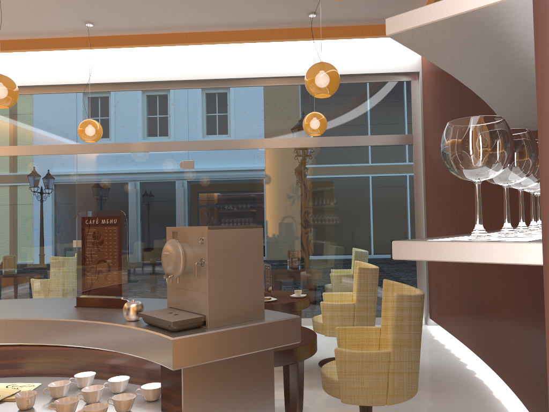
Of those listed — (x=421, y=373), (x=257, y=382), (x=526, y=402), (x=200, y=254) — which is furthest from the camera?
(x=421, y=373)

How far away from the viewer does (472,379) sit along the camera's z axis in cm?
429

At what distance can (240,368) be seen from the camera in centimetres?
169

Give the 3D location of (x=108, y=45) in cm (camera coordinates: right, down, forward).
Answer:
(-223, -216, 639)

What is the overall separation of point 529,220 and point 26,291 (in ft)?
21.5

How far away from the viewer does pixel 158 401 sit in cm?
170

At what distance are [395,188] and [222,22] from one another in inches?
126

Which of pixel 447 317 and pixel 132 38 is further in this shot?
pixel 132 38

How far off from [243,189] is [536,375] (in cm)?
445

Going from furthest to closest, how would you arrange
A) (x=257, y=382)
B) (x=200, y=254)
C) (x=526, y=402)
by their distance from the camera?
(x=526, y=402), (x=257, y=382), (x=200, y=254)

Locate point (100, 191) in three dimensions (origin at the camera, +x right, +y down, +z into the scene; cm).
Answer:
(-251, -21, 687)

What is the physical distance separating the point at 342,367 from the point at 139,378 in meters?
1.39

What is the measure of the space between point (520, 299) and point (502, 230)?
281 centimetres

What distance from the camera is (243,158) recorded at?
6.78 metres

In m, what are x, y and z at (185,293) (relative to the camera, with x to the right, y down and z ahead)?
(-0.32, 0.31, 1.68)

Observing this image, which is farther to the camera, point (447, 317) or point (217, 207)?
point (217, 207)

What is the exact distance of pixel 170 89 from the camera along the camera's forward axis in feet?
22.5

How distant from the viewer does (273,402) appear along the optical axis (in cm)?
179

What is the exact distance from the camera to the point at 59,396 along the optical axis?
68.3 inches

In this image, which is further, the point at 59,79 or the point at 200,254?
the point at 59,79

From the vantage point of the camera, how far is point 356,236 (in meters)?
6.66

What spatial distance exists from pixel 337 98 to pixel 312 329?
321cm

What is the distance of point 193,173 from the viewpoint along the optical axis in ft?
22.3
